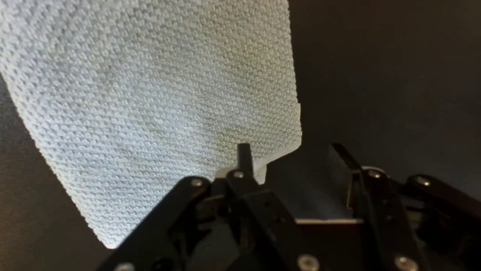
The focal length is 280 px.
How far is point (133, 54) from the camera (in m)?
0.16
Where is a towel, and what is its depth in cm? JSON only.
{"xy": [151, 81], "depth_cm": 17.6}
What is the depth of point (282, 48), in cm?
21.2
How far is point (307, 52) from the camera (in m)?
0.23
